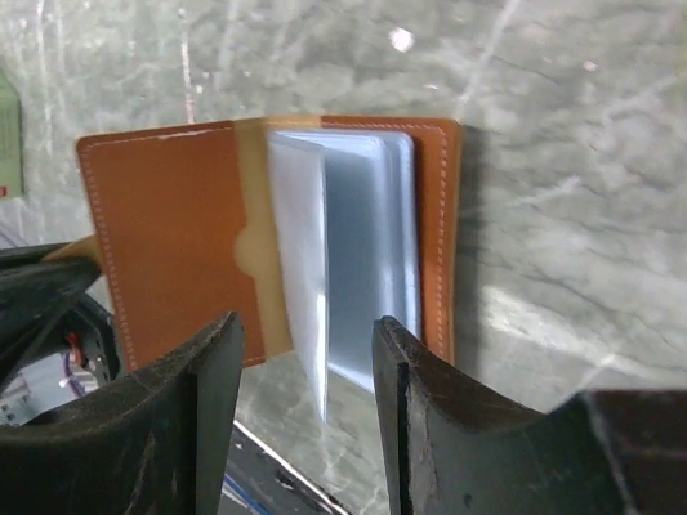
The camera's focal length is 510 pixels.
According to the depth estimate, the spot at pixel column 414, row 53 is 153 mm from the camera.
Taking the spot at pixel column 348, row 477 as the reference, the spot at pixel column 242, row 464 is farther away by 75 mm.
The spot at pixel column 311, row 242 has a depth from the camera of 166 mm.
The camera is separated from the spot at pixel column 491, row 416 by 70 mm.
